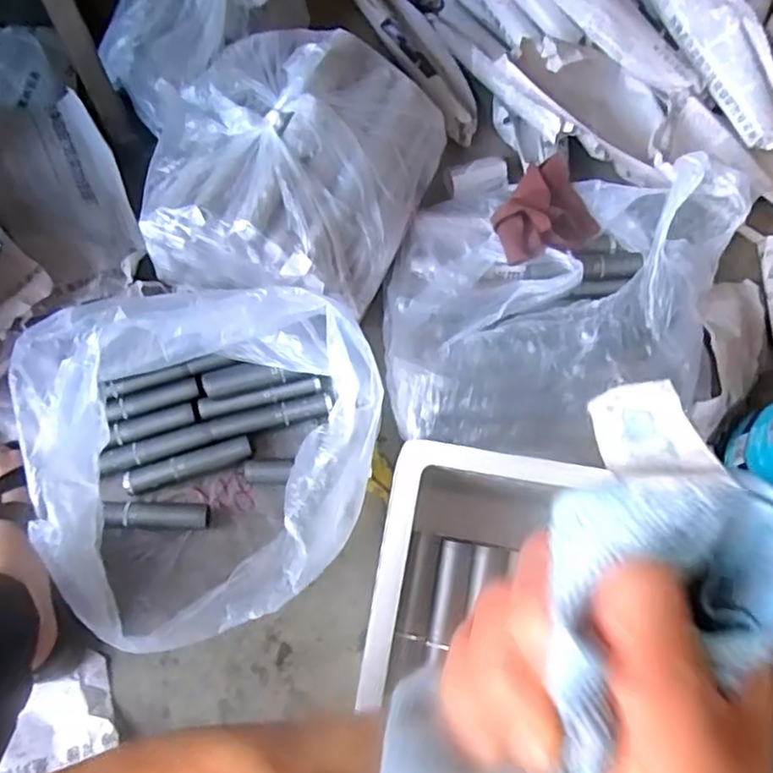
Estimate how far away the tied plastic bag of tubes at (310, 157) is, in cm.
74.0
